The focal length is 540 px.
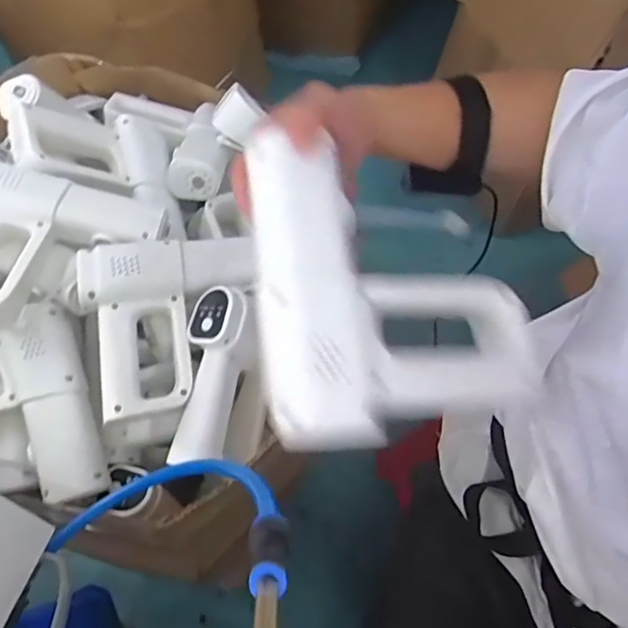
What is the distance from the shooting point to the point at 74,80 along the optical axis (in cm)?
82.7

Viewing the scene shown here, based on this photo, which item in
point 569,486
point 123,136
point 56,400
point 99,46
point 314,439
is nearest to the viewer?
point 314,439

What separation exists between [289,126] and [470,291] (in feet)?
0.552

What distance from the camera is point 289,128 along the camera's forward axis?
0.366m

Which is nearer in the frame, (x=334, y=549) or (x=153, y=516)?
(x=153, y=516)

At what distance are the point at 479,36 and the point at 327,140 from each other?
879mm

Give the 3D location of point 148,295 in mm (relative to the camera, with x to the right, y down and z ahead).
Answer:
(-169, -19, 555)

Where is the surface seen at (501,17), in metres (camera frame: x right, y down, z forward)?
(0.358, -0.566, 1.033)

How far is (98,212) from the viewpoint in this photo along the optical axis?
1.912 ft

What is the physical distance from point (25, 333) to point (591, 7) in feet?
3.454

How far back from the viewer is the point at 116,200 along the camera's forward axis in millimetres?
603

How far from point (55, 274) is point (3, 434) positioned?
0.586 ft

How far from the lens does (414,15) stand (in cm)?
175.2

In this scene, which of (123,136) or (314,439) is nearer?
(314,439)

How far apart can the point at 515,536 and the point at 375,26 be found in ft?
5.768

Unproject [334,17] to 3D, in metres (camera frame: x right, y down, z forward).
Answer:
(0.065, -0.944, 1.722)

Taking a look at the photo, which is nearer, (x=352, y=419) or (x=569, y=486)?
(x=352, y=419)

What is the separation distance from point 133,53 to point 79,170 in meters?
0.760

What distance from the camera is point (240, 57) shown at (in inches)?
58.90

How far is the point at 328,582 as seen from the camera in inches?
34.42

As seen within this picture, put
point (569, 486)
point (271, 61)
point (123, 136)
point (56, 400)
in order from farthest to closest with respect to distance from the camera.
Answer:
point (271, 61) > point (123, 136) > point (56, 400) > point (569, 486)

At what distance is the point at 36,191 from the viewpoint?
56.9 centimetres

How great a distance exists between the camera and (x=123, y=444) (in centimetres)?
60.4
